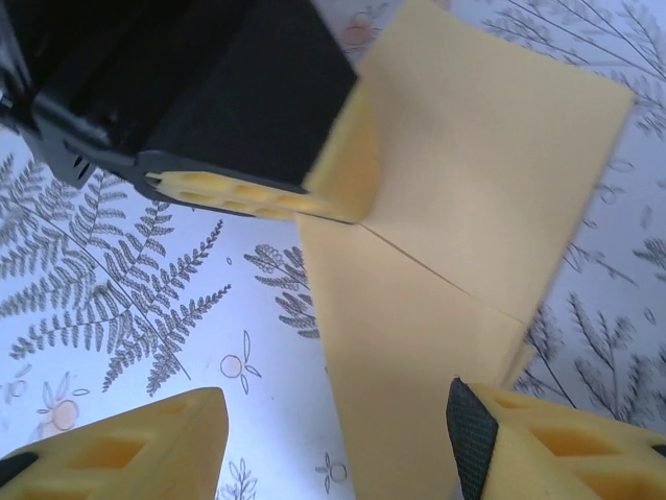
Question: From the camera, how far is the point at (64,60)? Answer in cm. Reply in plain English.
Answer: 7.9 cm from the camera.

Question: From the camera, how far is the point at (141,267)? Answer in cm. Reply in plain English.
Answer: 16.9 cm from the camera.

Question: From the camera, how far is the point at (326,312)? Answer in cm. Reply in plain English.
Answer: 15.1 cm from the camera.

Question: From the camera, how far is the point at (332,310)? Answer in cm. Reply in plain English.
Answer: 15.1 cm from the camera.

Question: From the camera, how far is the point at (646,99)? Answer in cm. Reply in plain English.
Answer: 15.9 cm from the camera.

